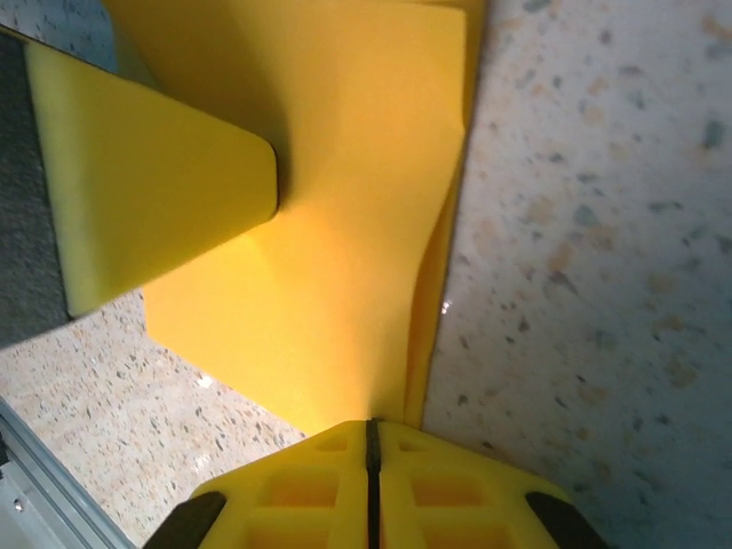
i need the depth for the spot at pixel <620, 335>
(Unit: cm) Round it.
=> 6 cm
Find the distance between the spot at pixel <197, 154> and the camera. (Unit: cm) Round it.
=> 7 cm
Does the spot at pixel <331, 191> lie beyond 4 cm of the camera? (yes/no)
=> Yes
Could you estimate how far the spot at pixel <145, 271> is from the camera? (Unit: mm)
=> 67 mm
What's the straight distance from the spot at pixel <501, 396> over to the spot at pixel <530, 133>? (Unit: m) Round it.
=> 0.04 m
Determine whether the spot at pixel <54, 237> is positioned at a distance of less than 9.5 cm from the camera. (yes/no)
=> Yes
